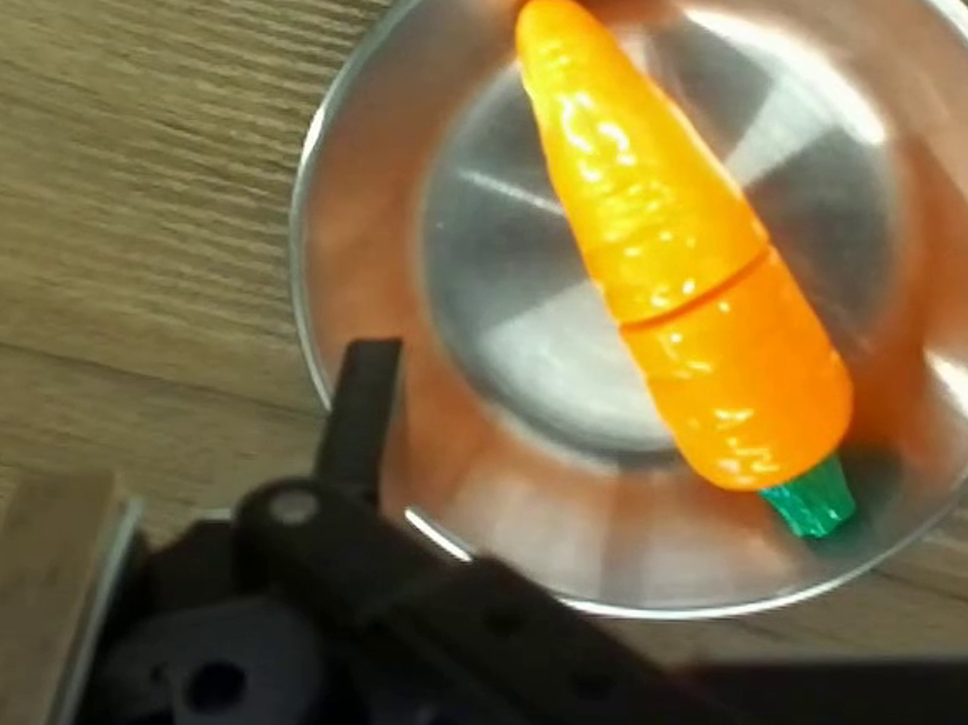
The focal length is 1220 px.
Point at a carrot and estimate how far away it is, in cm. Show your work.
Position in the image: (682, 257)
Edges: (529, 1), (832, 528)
Size in pixels = sqrt((832 - 529)**2 + (528 - 1)**2) = 608 px
True size ~ 11.5 cm
Distance = focal length * true size / size in pixels = 1220 * 11.5 / 608 = 23.1 cm
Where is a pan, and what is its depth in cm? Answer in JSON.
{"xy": [967, 200], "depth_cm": 22.4}
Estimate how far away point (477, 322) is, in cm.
25.2
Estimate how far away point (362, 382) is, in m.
0.143
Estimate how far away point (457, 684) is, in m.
0.087
